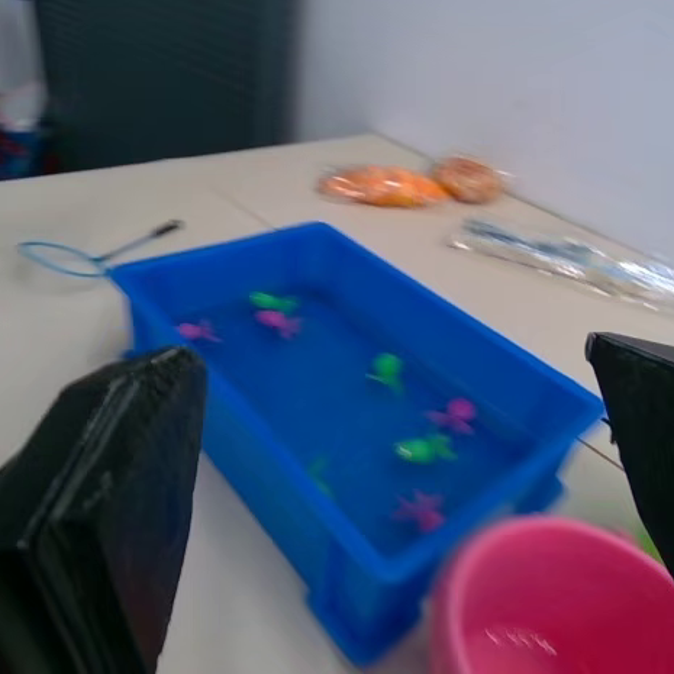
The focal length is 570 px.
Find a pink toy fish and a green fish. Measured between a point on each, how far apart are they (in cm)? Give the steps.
Pink toy fish: at (457, 416), depth ≈ 39.4 cm
Green fish: at (421, 450), depth ≈ 35.9 cm
Offset across the image ≈ 3.2 cm
Depth offset = 39.4 - 35.9 = 3.5 cm
Distance = √(offset across the image² + depth offset²) = √(3.2² + 3.5²) = 4.7 cm
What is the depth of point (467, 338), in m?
0.409
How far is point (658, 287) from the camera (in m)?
0.638
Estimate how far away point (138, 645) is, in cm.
6.6
